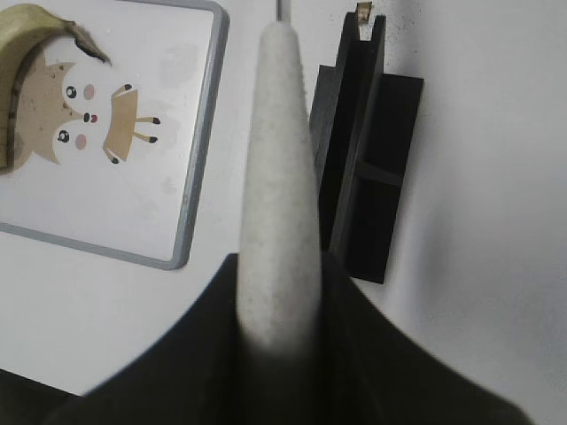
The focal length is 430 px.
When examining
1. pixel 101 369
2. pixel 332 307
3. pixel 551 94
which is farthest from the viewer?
pixel 101 369

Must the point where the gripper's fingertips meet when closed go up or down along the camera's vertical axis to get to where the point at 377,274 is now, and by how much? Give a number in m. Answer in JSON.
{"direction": "down", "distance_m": 0.034}

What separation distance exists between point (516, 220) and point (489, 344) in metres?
0.093

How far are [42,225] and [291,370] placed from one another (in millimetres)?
378

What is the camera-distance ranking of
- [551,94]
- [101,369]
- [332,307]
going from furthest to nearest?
1. [101,369]
2. [551,94]
3. [332,307]

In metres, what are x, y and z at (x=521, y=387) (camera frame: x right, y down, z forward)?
(0.171, 0.139, 0.318)

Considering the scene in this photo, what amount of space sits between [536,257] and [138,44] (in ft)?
1.154

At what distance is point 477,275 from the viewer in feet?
1.057

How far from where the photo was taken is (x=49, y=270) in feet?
1.298

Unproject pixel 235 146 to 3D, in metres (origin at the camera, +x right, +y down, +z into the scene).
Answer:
(-0.041, -0.041, 0.359)

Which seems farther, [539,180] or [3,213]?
[3,213]

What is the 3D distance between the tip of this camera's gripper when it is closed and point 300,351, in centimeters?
3.6

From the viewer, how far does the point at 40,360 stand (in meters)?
0.400

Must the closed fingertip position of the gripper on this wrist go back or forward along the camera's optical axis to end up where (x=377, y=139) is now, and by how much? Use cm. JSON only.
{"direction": "forward", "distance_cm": 20.8}

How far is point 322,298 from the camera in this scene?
93mm

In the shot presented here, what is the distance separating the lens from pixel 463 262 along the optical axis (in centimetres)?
32.4

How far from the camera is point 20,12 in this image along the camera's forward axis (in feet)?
1.187

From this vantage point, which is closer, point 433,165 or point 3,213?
point 433,165

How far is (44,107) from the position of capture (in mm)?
387

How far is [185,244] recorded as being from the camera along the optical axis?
365 millimetres

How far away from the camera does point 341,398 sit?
0.072 m

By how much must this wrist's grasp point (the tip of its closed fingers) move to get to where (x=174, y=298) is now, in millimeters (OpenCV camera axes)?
(-93, 62, 251)

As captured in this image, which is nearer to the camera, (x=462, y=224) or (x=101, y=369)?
(x=462, y=224)

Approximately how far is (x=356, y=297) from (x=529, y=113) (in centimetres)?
28.4

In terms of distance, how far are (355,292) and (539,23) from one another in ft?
1.009

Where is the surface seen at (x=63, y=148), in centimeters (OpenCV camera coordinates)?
(-19.5, -4.2, 38.4)
